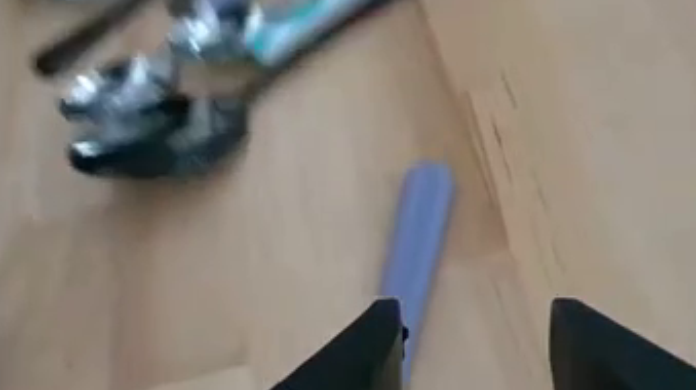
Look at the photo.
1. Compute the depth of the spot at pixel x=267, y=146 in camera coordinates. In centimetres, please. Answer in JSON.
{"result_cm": 27}
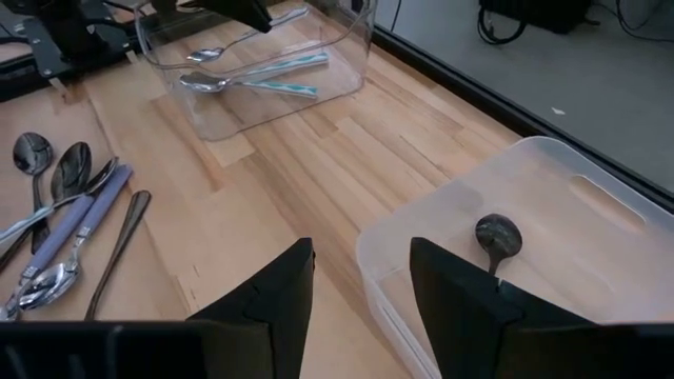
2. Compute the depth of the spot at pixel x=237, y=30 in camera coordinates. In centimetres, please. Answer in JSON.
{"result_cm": 57}
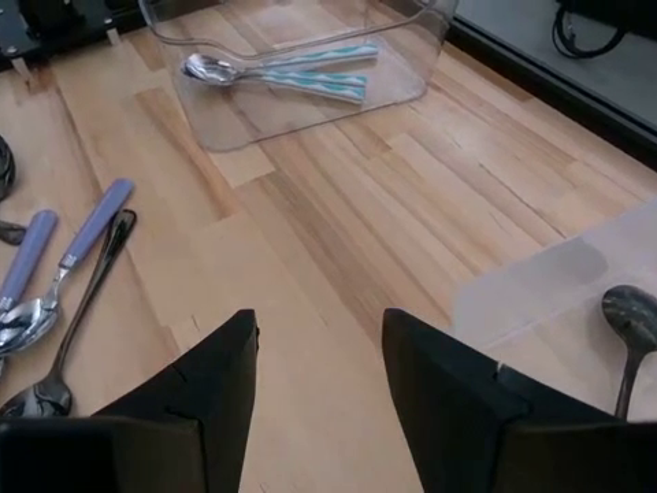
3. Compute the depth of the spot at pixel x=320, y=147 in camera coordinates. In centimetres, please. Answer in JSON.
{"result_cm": 39}
